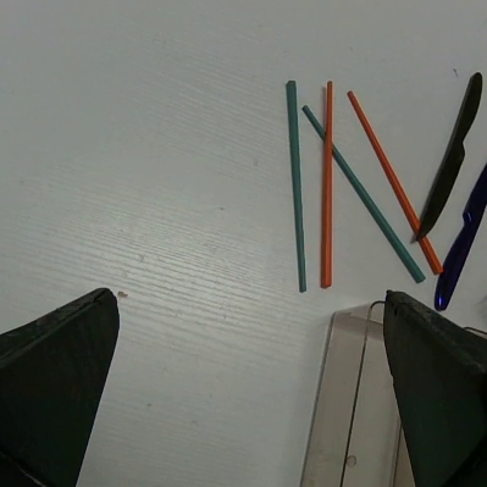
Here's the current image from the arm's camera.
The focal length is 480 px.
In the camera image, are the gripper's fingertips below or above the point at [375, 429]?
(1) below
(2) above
2
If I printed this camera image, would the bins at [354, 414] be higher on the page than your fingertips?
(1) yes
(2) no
2
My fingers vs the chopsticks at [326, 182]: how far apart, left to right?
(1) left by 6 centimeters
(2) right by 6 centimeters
2
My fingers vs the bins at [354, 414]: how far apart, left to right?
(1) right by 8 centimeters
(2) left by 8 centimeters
1
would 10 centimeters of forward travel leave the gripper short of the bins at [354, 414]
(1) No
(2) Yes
1
